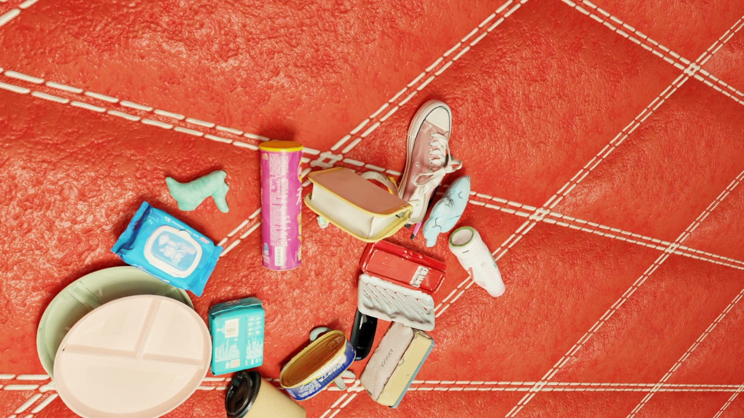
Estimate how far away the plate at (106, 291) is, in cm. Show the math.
Edge pixels: (40, 363), (186, 291)
Physical size ≈ 25.9 cm
Size in pixels = √((186 - 40)² + (363 - 291)²) = 163 px
Focal length ≈ 530 px
Depth = focal length · physical size / size in pixels = 530 · 25.9 / 163 = 84.2 cm
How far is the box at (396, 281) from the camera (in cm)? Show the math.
Edge pixels: (360, 258), (443, 280)
Physical size ≈ 17.1 cm
Size in pixels = √((443 - 360)² + (280 - 258)²) = 86 px
Depth = focal length · physical size / size in pixels = 530 · 17.1 / 86 = 105.4 cm
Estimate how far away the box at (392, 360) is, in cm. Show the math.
Edge pixels: (416, 329), (373, 400)
Physical size ≈ 17.2 cm
Size in pixels = √((416 - 373)² + (400 - 329)²) = 83 px
Depth = focal length · physical size / size in pixels = 530 · 17.2 / 83 = 109.8 cm
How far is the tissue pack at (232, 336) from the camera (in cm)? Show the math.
Edge pixels: (236, 299), (236, 371)
Physical size ≈ 12.6 cm
Size in pixels = 371 - 299 = 72 px
Depth = focal length · physical size / size in pixels = 530 · 12.6 / 72 = 92.8 cm
